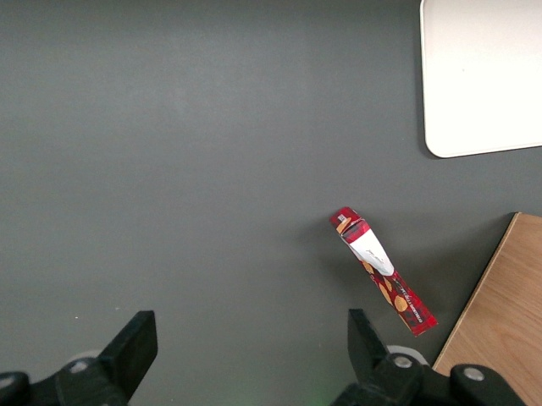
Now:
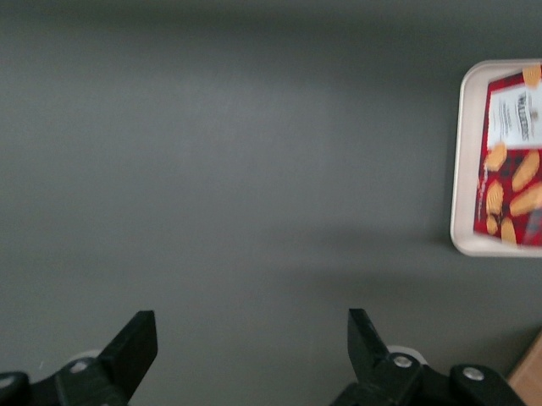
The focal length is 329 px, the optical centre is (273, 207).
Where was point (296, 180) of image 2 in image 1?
[285, 112]
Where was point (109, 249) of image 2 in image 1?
[126, 200]
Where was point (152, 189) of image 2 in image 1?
[157, 139]
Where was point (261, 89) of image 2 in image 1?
[242, 31]
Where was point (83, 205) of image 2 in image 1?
[95, 163]
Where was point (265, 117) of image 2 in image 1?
[250, 58]
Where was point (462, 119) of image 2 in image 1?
[424, 35]
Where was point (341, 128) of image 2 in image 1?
[319, 58]
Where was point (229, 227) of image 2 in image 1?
[232, 164]
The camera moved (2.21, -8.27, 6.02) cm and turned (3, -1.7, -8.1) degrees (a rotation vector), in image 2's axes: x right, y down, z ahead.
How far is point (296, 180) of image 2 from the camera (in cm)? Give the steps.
Same point in image 1: (285, 112)
Lens distortion: small
With the camera's turn undone = (285, 112) rotated by (-3, 1.7, 8.1) degrees = (306, 133)
Shift in y = 133 - 180 = -47 px
Pixels from centre = 133 - 207 = -74 px
Depth = (focal length × move down - pixels from centre × move ahead) / shift = (329 × (-8.27) - (-74) × 6.02) / (-47) = (-2720.83 - (-445.48)) / (-47) = -2275.35 / (-47) = 48.4 cm
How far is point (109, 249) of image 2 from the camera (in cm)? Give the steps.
Same point in image 1: (126, 200)
Lens distortion: small
With the camera's turn undone = (126, 200) rotated by (-3, 1.7, 8.1) degrees = (139, 197)
Shift in y = 197 - 249 = -52 px
Pixels from centre = 197 - 207 = -10 px
Depth = (focal length × move down - pixels from centre × move ahead) / shift = (329 × (-8.27) - (-10) × 6.02) / (-52) = (-2720.83 - (-60.2)) / (-52) = -2660.63 / (-52) = 51.2 cm
